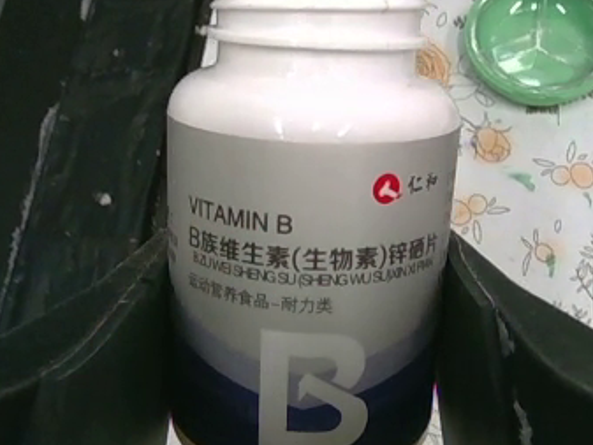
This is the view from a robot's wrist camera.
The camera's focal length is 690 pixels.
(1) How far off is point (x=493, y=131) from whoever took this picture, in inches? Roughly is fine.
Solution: 13 inches
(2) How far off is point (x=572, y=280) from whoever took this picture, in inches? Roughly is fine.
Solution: 12 inches
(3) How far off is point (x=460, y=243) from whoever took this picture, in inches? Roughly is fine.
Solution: 5 inches
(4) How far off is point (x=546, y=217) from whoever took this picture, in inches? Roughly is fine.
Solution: 12 inches
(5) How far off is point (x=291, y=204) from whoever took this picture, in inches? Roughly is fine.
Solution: 4 inches
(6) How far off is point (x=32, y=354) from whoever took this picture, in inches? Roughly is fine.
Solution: 3 inches
